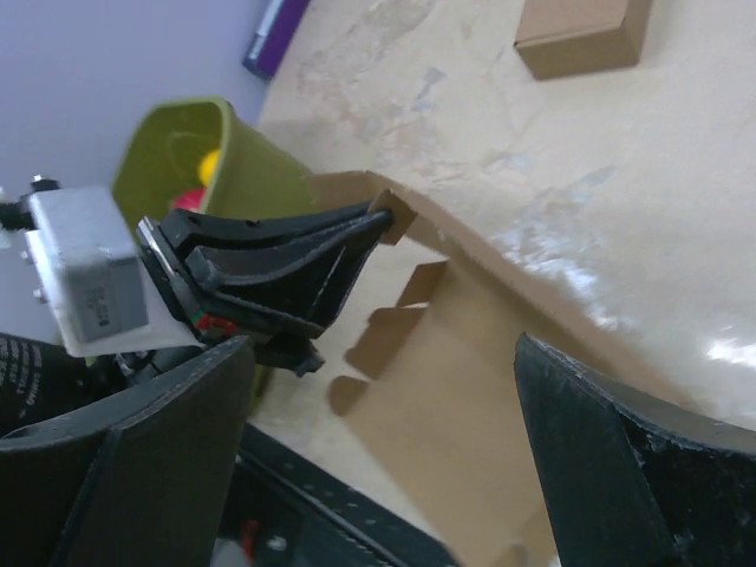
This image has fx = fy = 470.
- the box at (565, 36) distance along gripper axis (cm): 31.9
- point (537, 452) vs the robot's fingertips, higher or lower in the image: lower
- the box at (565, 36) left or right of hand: right
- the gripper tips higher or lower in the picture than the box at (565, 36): lower
